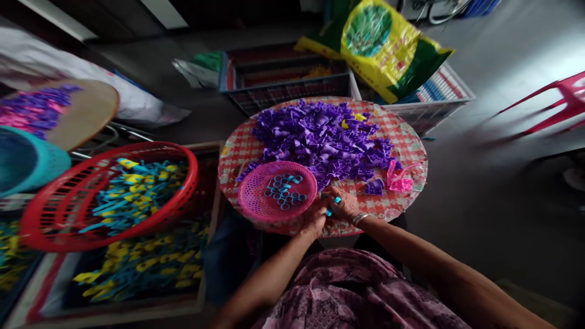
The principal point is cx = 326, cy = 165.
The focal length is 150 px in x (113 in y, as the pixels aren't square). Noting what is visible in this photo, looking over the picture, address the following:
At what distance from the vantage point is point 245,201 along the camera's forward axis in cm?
43.0

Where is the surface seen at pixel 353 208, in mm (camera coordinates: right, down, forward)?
(72, 153, 397)

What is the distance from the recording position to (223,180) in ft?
1.756

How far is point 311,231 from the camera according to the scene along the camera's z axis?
351mm

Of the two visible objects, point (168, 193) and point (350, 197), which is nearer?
point (350, 197)

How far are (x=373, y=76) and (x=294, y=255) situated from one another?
123.9 centimetres

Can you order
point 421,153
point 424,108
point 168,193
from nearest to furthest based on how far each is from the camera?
point 421,153
point 168,193
point 424,108

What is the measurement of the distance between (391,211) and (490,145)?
1.545 m

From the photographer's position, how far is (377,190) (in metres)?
0.476

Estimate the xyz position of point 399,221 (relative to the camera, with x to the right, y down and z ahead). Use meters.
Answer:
(0.277, 0.276, 0.556)

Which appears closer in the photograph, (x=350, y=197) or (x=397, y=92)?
(x=350, y=197)

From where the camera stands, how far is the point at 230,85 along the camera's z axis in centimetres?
99.6

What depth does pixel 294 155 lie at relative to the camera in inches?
20.71

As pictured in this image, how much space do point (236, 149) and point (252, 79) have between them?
1.232 m

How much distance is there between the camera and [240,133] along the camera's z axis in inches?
24.41

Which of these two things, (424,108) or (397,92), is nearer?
(424,108)

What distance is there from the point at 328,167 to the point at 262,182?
23.5 centimetres

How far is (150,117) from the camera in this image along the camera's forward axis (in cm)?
109.1

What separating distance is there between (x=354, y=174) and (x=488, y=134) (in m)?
1.533

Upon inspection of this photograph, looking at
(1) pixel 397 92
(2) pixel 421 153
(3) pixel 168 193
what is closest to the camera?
(2) pixel 421 153

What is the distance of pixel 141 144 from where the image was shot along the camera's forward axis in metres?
0.664

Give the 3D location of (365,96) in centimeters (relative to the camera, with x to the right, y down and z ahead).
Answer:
(31.3, -74.1, 118.1)

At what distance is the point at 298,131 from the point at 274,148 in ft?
0.428
